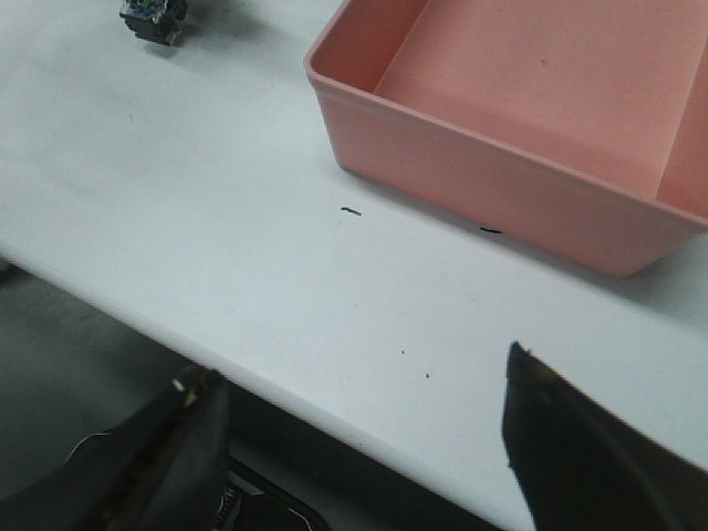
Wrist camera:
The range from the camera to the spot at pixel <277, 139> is 41.5 cm.
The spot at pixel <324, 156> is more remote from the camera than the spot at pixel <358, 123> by 7.6 cm.
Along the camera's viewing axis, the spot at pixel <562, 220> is 32.2 cm out.
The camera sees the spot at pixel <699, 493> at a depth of 6.5 cm.
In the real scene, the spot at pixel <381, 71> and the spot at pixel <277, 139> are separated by 9.8 cm, point to point.
